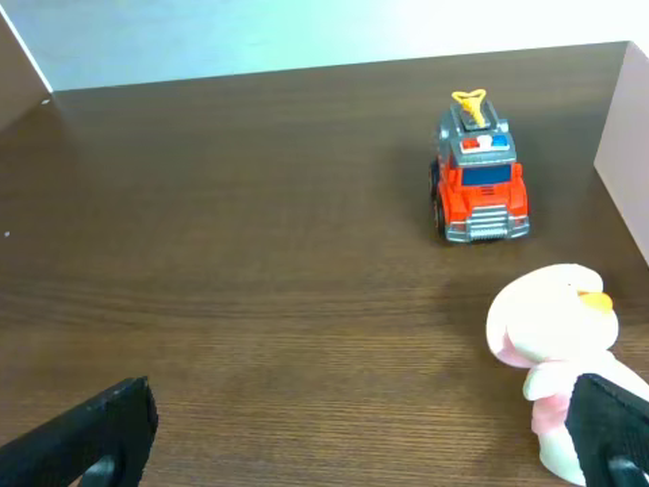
[request] What distance is the white duck toy from the robot's fingertips? Report lengths in inches. Roughly is fine. Just the number.
[reply] 6
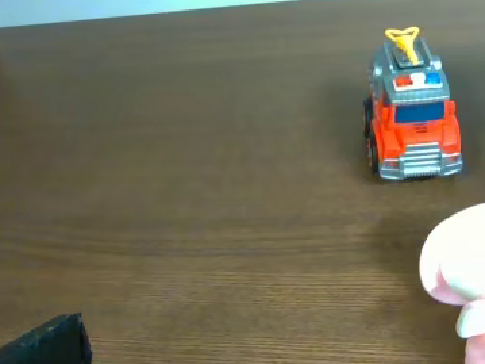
[request] What distance is the white duck toy from the robot's fingertips? Report lengths in inches. Roughly is fine. Just the number.
[reply] 6
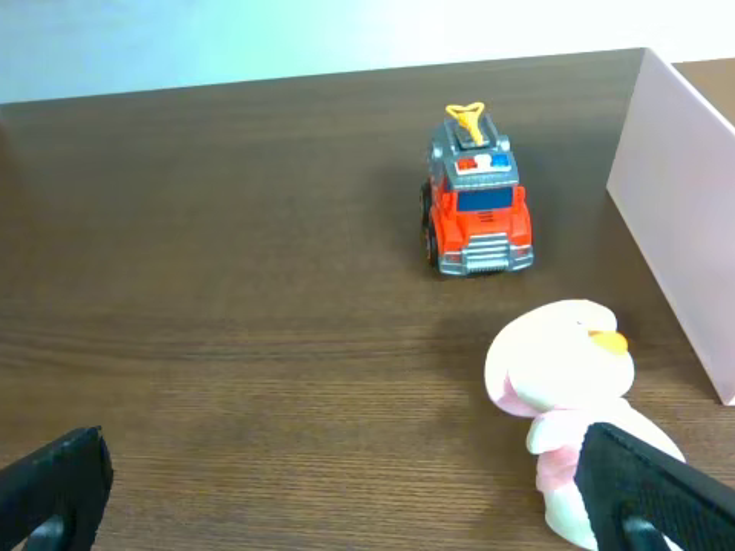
[request] What distance is the white duck toy from the robot's fingertips? Report lengths in inches. Roughly is fine. Just the number.
[reply] 6
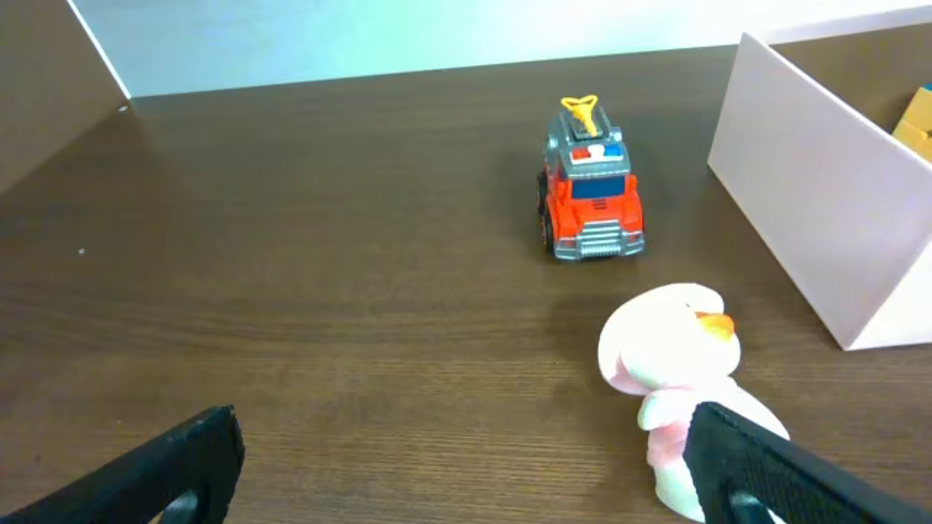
[request] What distance is the white duck toy from the robot's fingertips? Report lengths in inches. Roughly is fine. Just the number.
[reply] 6
